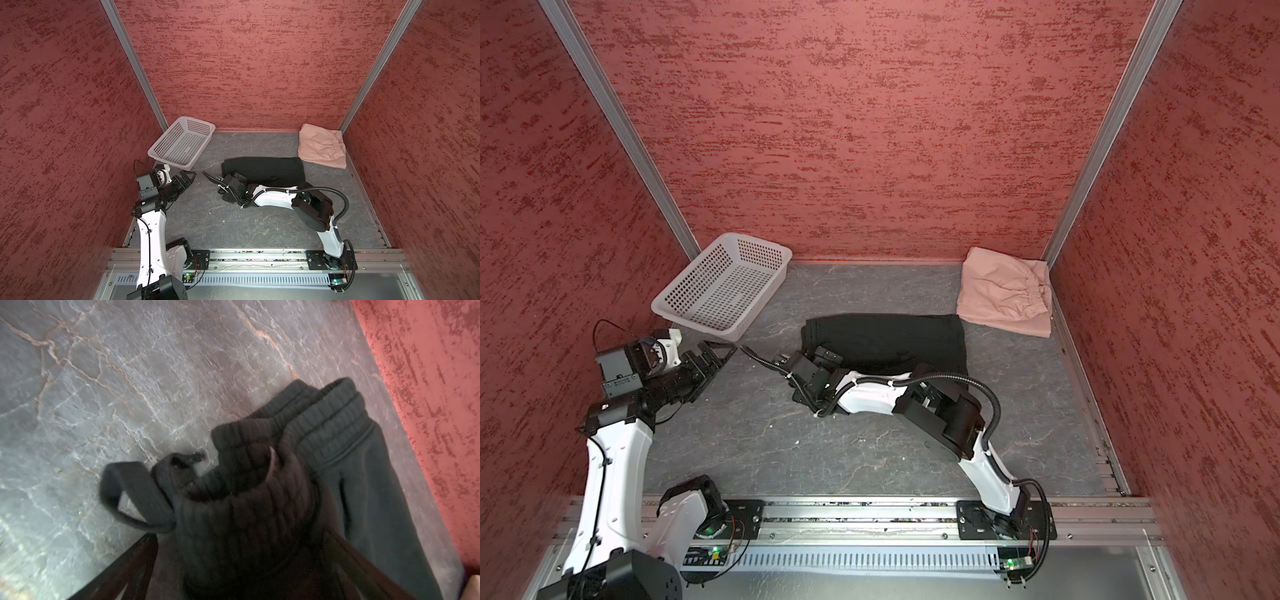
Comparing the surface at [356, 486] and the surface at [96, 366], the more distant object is the surface at [356, 486].
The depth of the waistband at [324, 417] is 132mm.
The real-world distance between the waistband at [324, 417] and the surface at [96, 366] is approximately 167mm.
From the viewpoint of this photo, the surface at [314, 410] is 131mm away.
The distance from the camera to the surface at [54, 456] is 96mm.
